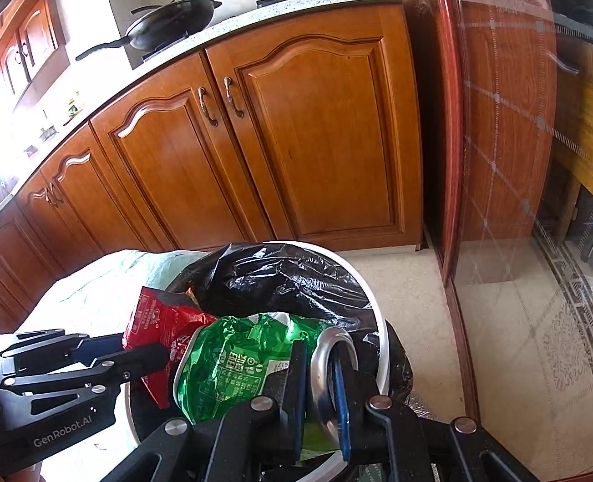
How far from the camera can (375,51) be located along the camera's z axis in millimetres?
498

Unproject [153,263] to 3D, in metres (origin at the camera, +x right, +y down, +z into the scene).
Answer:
(-0.195, 0.025, 0.346)

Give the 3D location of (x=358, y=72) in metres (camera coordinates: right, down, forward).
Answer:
(0.130, -0.384, 0.538)

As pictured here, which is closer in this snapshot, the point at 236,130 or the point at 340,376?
the point at 340,376

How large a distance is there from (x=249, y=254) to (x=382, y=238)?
68.6 cm

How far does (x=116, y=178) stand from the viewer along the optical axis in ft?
2.643

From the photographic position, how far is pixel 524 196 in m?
0.267

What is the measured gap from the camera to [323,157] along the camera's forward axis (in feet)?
2.291

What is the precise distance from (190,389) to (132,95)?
807 mm

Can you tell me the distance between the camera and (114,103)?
0.622 metres

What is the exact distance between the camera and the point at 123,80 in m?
0.563

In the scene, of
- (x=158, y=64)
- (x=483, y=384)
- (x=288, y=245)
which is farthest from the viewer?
(x=158, y=64)

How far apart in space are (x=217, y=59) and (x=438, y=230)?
0.774 m

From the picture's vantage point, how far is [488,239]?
41.0cm

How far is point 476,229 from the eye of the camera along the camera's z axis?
1.546 feet

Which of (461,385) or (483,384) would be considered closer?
(483,384)

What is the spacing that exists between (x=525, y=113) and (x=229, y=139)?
2.134ft

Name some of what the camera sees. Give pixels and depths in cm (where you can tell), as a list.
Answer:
- pan (169,23)
- glossy tiled floor (537,329): 23.5 cm
- crushed green can (237,365): 11.9 cm
